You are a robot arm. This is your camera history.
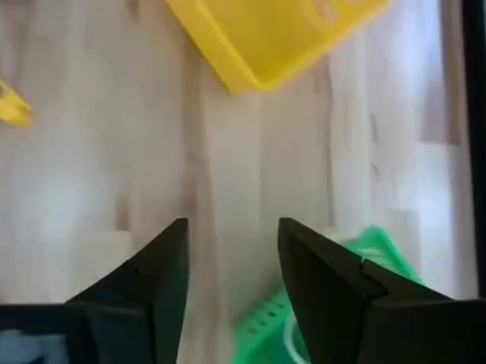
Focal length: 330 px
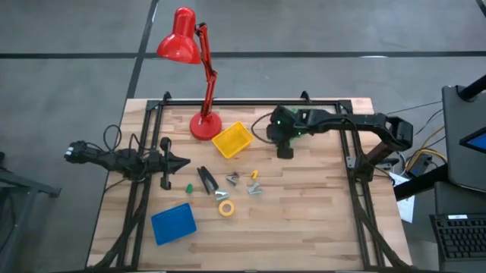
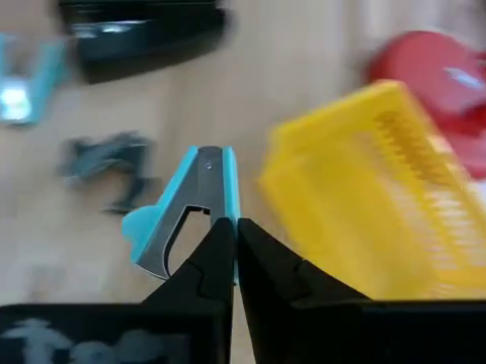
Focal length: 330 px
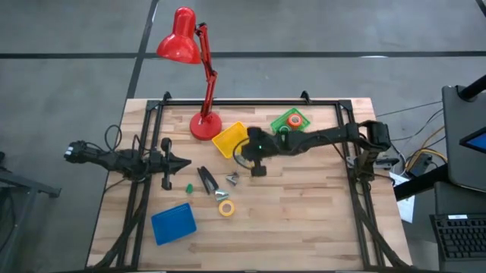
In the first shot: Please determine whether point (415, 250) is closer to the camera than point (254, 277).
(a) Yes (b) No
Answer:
b
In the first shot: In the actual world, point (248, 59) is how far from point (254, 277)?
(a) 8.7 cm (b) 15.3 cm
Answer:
b
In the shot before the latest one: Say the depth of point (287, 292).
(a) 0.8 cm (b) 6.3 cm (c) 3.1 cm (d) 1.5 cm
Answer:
b
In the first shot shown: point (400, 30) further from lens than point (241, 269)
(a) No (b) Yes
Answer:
b
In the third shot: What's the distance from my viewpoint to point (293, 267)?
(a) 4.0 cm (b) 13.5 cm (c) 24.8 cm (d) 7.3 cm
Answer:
d
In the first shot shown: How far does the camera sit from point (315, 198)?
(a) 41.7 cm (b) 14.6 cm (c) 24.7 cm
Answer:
c
